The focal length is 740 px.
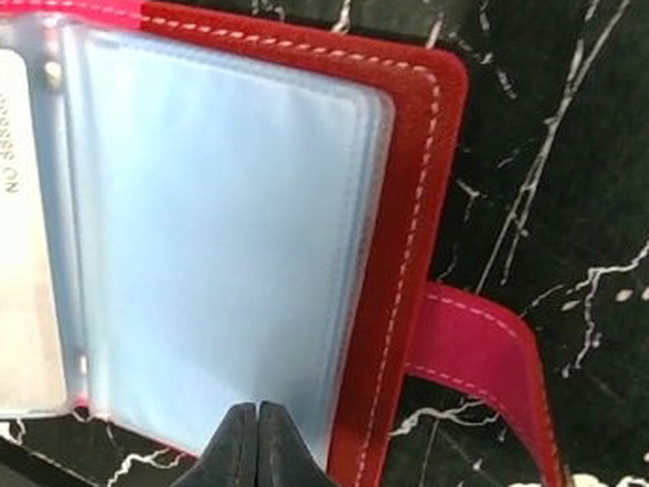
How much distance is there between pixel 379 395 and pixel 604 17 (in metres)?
0.076

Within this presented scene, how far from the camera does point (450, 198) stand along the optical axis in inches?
5.18

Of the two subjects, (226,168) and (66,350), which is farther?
(66,350)

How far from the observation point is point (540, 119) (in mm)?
121

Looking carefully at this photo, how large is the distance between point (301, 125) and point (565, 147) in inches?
1.65

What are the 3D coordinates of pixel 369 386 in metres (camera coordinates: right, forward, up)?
(0.009, 0.145, -0.028)

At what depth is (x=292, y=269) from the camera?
13.7 cm

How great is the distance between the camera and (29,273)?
15.3 cm

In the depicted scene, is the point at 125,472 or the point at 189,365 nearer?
the point at 189,365

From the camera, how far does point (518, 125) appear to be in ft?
0.401

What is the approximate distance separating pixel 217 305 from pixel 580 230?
6.9 cm

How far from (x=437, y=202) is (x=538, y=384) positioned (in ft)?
0.125

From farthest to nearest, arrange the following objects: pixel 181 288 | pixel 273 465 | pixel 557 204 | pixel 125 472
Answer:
pixel 125 472 → pixel 181 288 → pixel 557 204 → pixel 273 465

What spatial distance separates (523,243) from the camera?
13.1 cm

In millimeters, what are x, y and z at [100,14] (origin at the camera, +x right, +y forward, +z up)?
(-40, 135, 41)

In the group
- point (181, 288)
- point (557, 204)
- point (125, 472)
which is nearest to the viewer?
point (557, 204)

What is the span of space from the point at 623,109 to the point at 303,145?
0.162ft

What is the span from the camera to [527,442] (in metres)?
0.138

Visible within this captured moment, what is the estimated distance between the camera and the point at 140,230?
5.79 inches

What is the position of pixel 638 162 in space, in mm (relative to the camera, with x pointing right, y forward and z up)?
(48, 119, 12)

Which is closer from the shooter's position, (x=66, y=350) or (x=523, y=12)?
(x=523, y=12)

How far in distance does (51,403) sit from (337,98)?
4.14 inches

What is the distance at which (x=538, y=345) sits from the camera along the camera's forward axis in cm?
13.8
